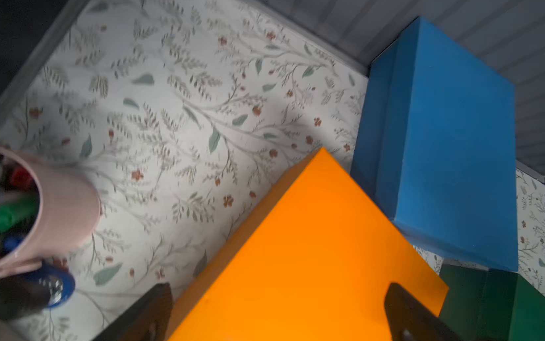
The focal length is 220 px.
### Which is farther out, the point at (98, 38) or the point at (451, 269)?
the point at (451, 269)

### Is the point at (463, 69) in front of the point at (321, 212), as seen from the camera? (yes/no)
no

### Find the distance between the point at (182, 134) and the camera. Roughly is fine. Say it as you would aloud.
thirty-three centimetres

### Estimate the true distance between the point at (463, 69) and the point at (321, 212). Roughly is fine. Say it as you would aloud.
thirty-eight centimetres

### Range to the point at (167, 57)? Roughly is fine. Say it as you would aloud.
thirty-five centimetres

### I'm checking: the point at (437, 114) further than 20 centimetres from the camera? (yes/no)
yes

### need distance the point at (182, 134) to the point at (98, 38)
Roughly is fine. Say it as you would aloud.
seventeen centimetres

